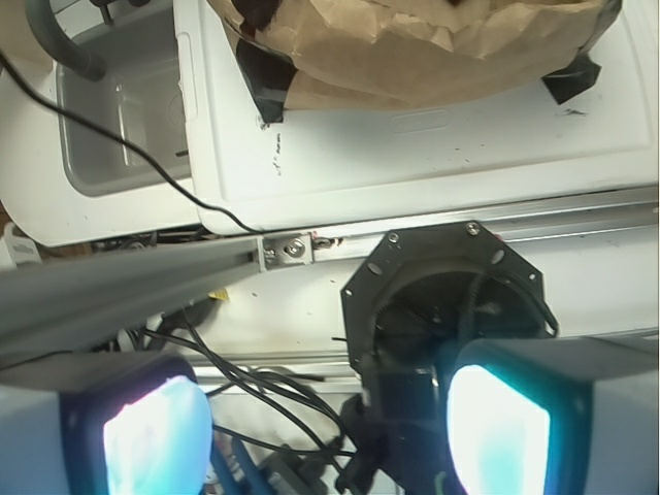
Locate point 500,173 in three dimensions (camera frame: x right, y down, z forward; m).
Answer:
(0.151, -0.063, 0.268)

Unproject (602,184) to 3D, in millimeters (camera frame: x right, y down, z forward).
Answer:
(231, -55, 253)

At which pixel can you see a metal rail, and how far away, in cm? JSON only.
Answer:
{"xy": [536, 215], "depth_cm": 26.5}

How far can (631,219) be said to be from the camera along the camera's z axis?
0.828 feet

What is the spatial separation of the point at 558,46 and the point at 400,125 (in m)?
0.13

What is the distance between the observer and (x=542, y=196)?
264mm

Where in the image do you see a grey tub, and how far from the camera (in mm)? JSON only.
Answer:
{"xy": [95, 155], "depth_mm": 377}

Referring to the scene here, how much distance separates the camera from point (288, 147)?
30.0 centimetres

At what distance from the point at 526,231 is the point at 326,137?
0.18m

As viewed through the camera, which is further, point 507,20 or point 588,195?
point 588,195

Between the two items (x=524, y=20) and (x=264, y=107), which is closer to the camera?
(x=524, y=20)

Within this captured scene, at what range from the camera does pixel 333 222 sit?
0.30 metres

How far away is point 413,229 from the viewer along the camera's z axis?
276 mm

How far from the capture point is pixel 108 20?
0.34m

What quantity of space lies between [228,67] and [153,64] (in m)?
0.14

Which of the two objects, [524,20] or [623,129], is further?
[623,129]

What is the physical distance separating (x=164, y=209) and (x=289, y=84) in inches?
7.34

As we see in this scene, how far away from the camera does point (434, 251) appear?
27.0 cm

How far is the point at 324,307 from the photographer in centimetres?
32.8
